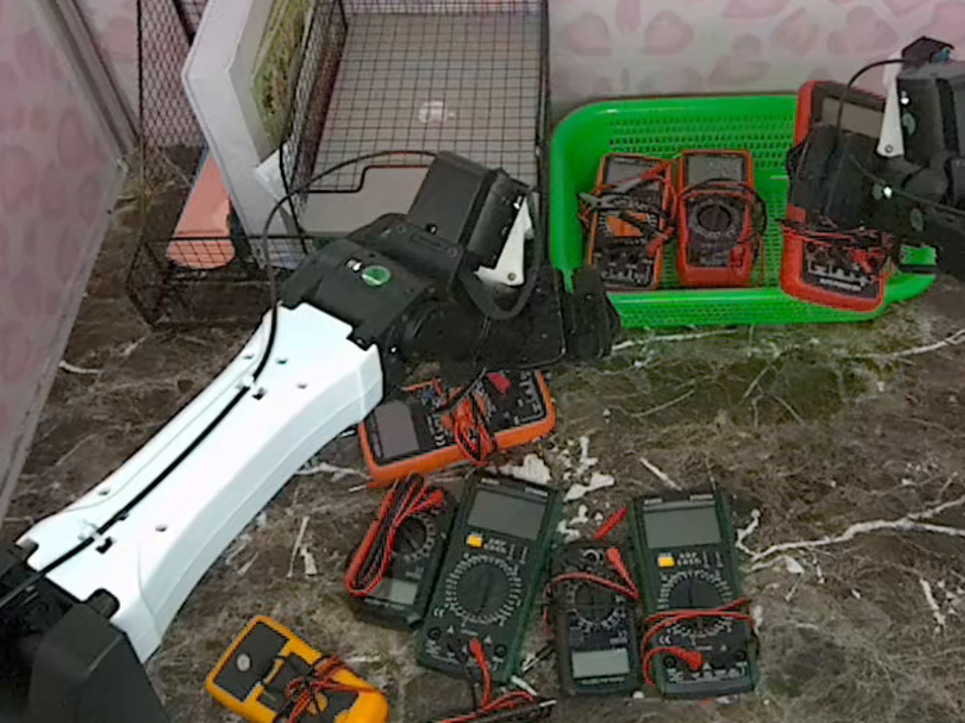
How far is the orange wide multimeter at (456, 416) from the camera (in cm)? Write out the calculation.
Edges: (359, 448), (552, 384)
True size ≈ 18.5 cm
Apparent size = √((552 − 359)² + (448 − 384)²) = 203 px
Focal length ≈ 1050 px
Distance = focal length × true size ÷ apparent size = 1050 × 18.5 ÷ 203 = 95.7 cm
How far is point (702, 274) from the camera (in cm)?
104.0
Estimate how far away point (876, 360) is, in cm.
103.7
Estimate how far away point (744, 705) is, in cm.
83.1
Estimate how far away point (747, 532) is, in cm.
92.4
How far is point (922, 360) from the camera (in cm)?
104.5
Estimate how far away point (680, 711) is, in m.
0.83
